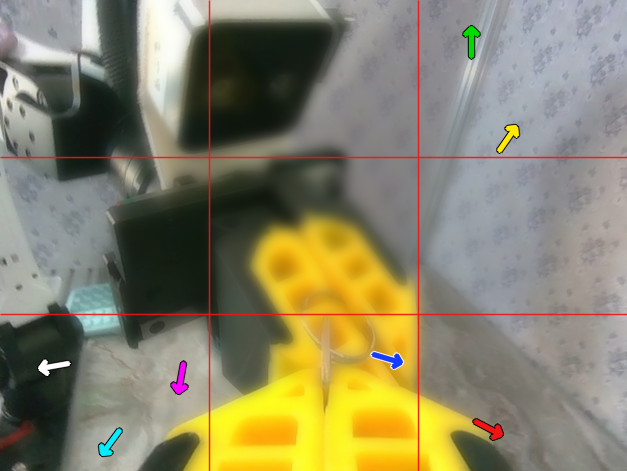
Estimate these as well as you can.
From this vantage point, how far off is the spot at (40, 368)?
around 43.5 cm
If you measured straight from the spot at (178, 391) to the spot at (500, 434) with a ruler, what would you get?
around 45.9 cm
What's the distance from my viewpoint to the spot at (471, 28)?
around 81.1 cm
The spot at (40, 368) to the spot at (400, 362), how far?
around 46.5 cm
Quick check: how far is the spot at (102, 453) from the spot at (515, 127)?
around 84.2 cm
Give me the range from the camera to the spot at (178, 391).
around 55.5 cm
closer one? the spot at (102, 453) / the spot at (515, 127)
the spot at (102, 453)
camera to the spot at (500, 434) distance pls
around 57.5 cm
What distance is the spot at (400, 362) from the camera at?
around 11.1 cm
